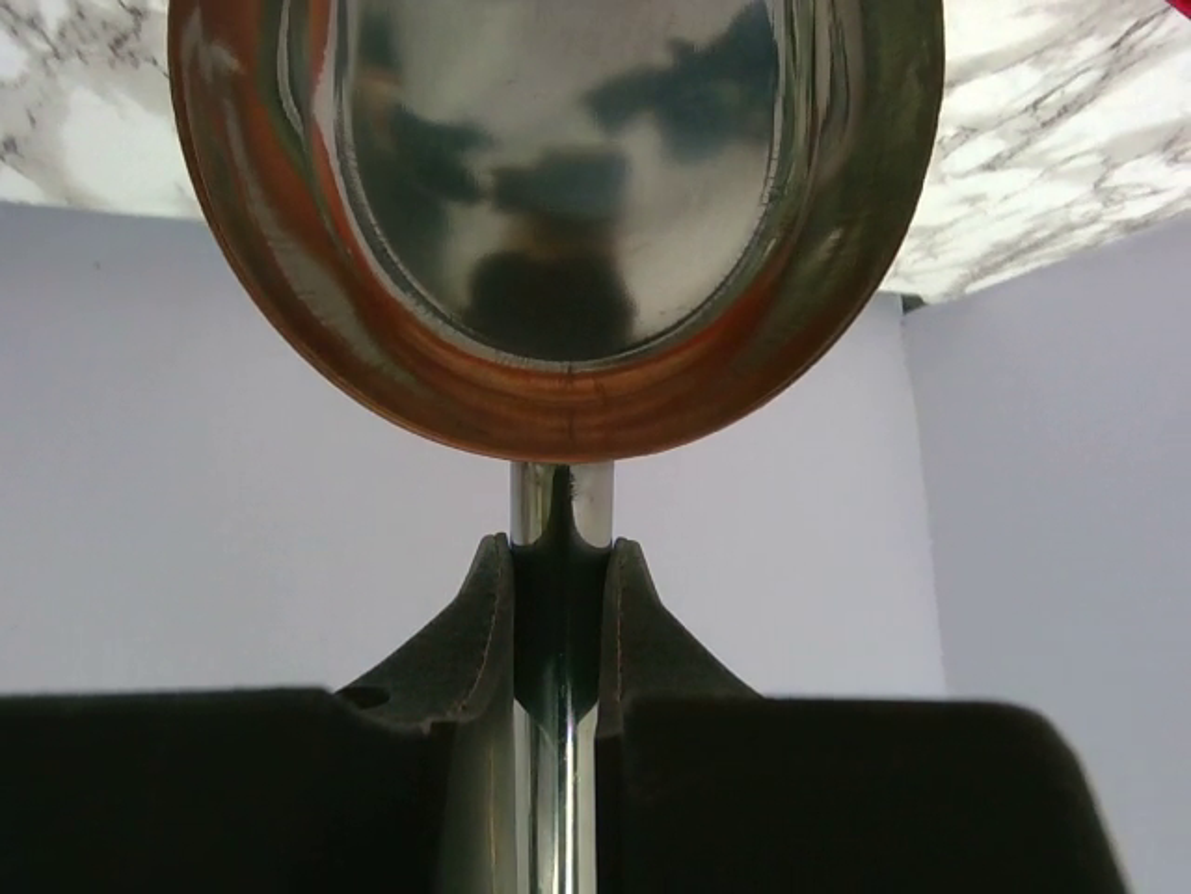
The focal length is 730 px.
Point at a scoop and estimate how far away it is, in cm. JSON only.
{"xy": [561, 231], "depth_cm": 14.3}
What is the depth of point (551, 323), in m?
0.143
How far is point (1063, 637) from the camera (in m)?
0.536
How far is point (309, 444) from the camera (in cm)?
43.4
